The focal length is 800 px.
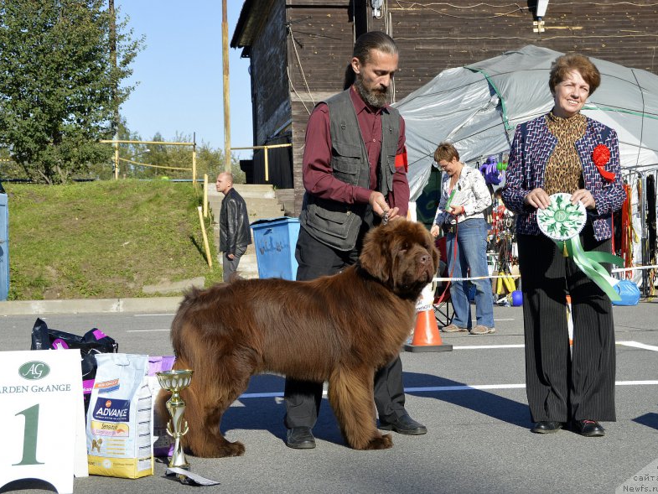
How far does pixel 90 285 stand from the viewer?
16596 millimetres

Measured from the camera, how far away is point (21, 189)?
74.6ft

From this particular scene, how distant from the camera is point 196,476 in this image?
3942 millimetres

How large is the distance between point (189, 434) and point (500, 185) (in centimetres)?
1187

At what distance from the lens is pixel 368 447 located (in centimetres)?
455

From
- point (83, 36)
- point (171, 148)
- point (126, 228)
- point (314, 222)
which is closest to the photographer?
point (314, 222)

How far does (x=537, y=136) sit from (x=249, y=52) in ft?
110

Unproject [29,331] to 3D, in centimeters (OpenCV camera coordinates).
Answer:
(-415, 117, 1109)

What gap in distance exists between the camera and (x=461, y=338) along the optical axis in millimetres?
9707

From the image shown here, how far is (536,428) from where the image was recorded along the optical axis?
4929 millimetres

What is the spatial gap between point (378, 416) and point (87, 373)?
1962 mm

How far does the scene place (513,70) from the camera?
57.6 feet

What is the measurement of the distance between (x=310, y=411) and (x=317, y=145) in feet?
5.24

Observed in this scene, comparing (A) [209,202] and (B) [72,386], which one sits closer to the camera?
(B) [72,386]

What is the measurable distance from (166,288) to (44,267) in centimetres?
281

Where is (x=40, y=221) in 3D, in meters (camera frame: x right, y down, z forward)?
(-7.36, -0.66, 20.42)

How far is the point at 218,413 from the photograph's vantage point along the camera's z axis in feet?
14.3

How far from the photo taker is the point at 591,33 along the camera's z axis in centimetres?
2291

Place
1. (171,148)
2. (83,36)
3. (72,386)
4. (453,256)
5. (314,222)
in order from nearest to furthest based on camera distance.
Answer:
(72,386) → (314,222) → (453,256) → (83,36) → (171,148)

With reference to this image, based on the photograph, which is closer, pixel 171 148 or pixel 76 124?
pixel 76 124

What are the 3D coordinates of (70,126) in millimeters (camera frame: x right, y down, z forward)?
(-7835, -3663, 24292)

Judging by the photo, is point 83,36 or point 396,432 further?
point 83,36

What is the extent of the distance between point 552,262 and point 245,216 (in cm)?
935
